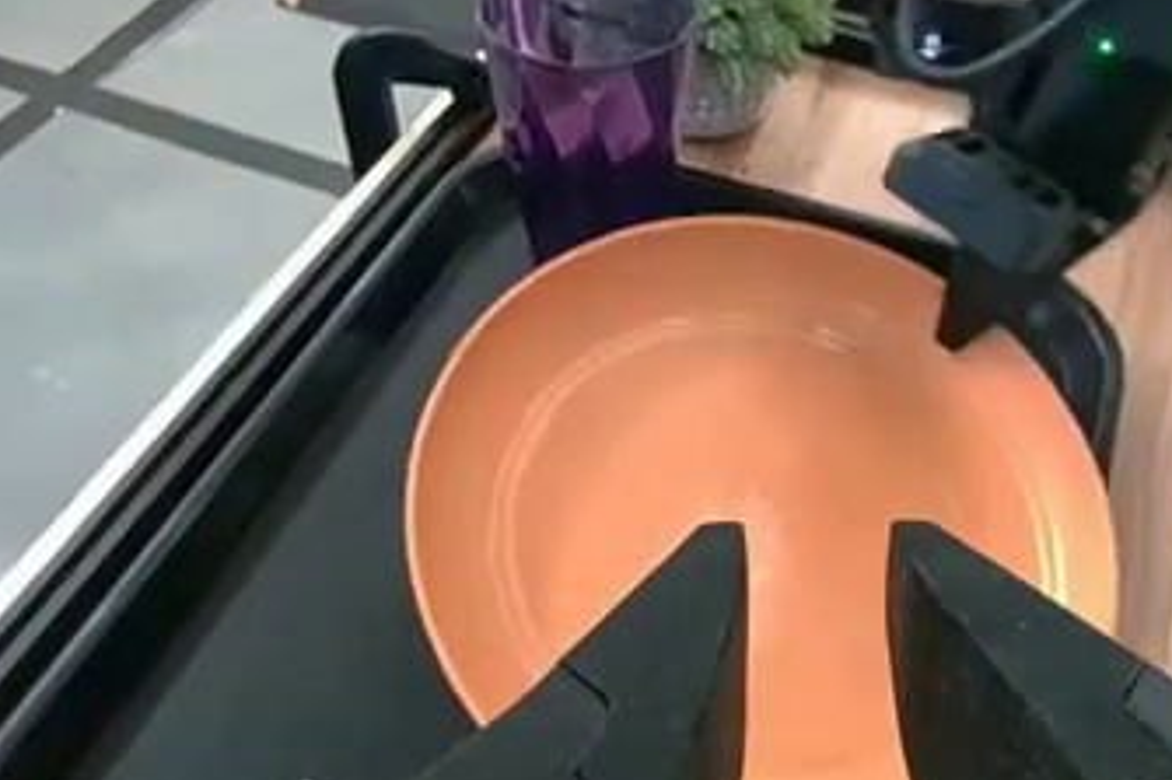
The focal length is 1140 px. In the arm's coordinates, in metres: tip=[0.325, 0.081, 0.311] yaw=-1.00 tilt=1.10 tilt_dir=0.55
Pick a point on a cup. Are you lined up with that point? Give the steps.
Cup: pixel (589, 8)
Where the gripper would land if it went straight down: below the image
Offset right in the image ≈ -0.065 m
Offset up in the image ≈ 0.403 m
Image right, in the arm's axes = (cos(yaw), sin(yaw)) = (cos(-1.00), sin(-1.00)) = (0.540, -0.841)
Image up, in the arm's axes = (-sin(yaw), cos(yaw)) = (0.841, 0.540)
Move = offset right × image right + offset up × image up = -0.065 × (0.540, -0.841) + 0.403 × (0.841, 0.540) = (0.304, 0.272) m
Target = tip + move = (0.325, 0.081) + (0.304, 0.272) = (0.629, 0.353) m
Length of the move = √(0.304² + 0.272²) = 0.408 m
Lined up (within 0.02 m)? 0.408 ≥ 0.02, so no
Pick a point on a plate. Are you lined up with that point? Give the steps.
Plate: pixel (704, 383)
Where the gripper would land if it went straight down: below the image
Offset right in the image ≈ -0.010 m
Offset up in the image ≈ 0.282 m
Image right, in the arm's axes = (cos(yaw), sin(yaw)) = (cos(-1.00), sin(-1.00)) = (0.540, -0.841)
Image up, in the arm's axes = (-sin(yaw), cos(yaw)) = (0.841, 0.540)
Move = offset right × image right + offset up × image up = -0.010 × (0.540, -0.841) + 0.282 × (0.841, 0.540) = (0.232, 0.161) m
Target = tip + move = (0.325, 0.081) + (0.232, 0.161) = (0.557, 0.242) m
Length of the move = √(0.232² + 0.161²) = 0.282 m
Lined up (within 0.02 m)? 0.282 ≥ 0.02, so no
